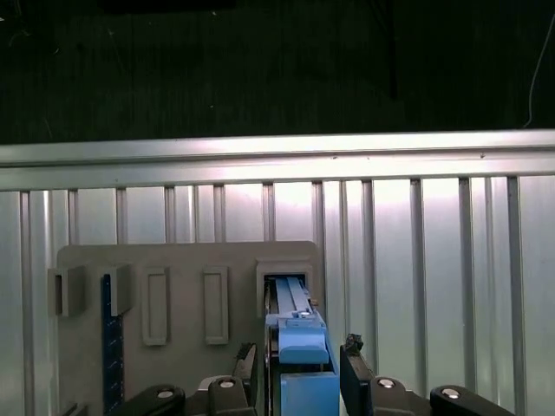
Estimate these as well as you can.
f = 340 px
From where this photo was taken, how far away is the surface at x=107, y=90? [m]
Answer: about 1.088 m
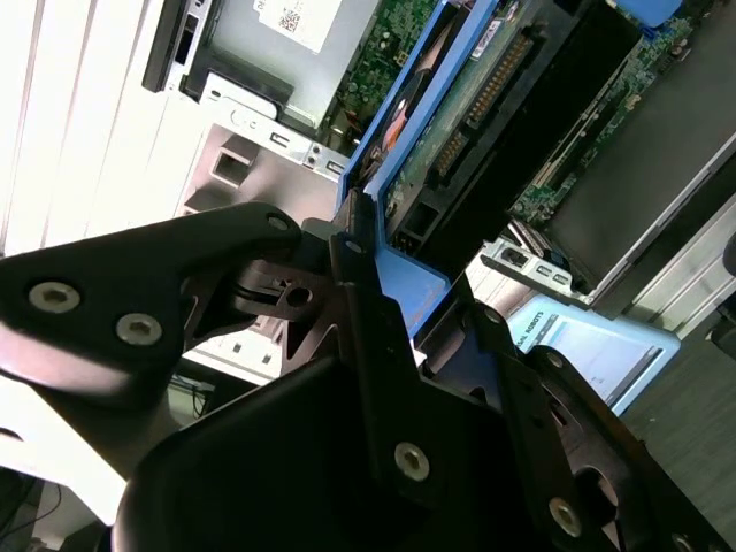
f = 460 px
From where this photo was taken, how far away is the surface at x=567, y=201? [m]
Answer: about 0.453 m
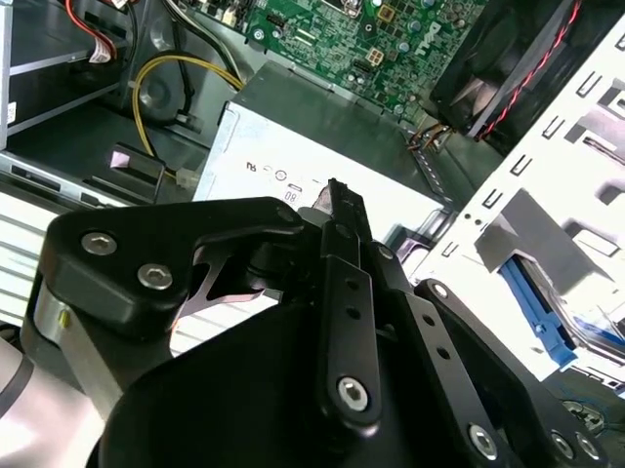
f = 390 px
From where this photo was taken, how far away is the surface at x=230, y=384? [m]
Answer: about 0.066 m
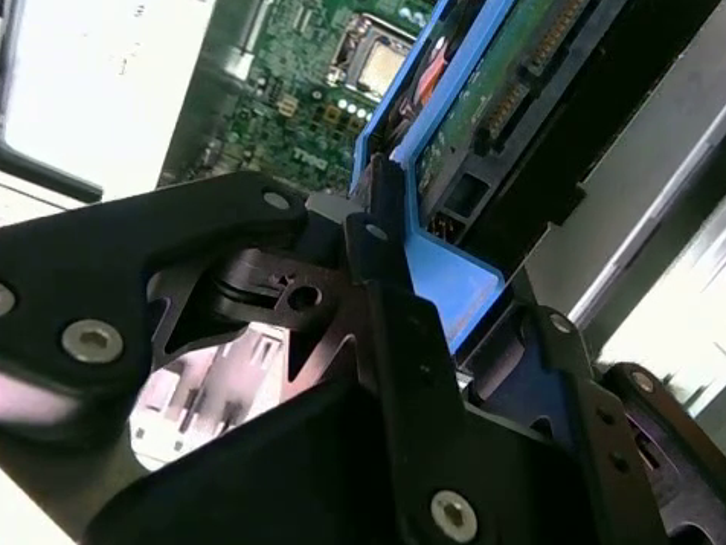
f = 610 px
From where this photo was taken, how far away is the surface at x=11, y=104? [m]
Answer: about 0.292 m
